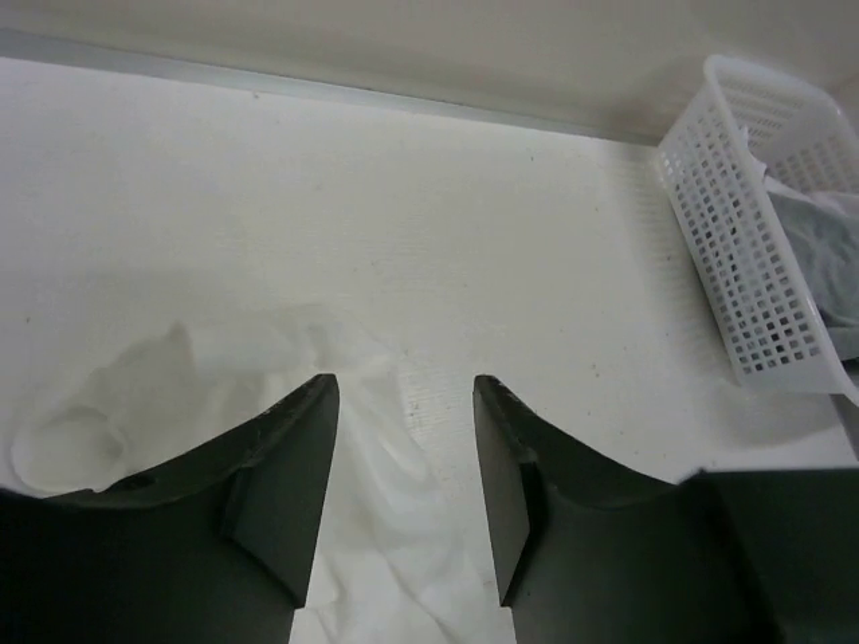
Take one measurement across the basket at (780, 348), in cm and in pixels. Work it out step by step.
Real span ~ 32.4 cm
Opposite edges: (758, 66), (758, 388)
Span in pixels = 388 - 66 = 322 px
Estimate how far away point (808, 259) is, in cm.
53.8
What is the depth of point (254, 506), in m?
0.081
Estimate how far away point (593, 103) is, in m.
0.535
